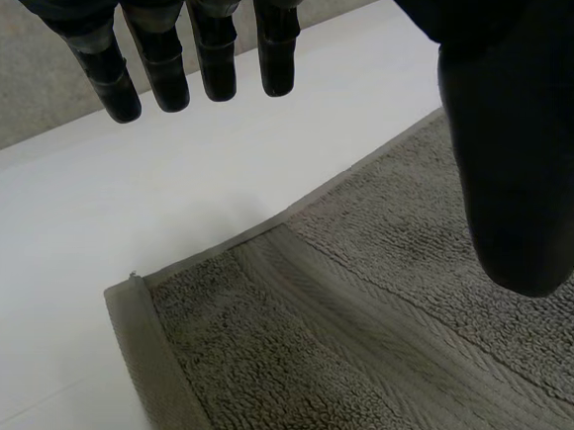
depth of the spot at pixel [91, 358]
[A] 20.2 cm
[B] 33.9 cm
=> A
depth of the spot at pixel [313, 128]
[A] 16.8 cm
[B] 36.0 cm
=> B
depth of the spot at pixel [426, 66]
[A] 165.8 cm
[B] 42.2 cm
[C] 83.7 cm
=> B
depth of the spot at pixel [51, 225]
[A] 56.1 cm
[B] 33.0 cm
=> B
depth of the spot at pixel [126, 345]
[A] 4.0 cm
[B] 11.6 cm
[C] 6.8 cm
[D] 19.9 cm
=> D
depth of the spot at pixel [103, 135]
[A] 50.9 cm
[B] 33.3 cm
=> A
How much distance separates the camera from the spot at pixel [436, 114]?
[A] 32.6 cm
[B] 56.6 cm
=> A
